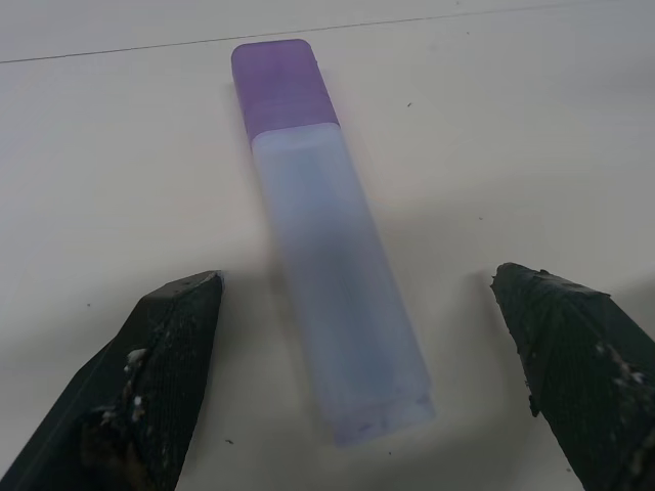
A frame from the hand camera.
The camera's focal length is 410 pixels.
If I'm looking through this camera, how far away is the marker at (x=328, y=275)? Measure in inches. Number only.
3.8
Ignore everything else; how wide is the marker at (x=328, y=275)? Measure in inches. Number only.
1.1
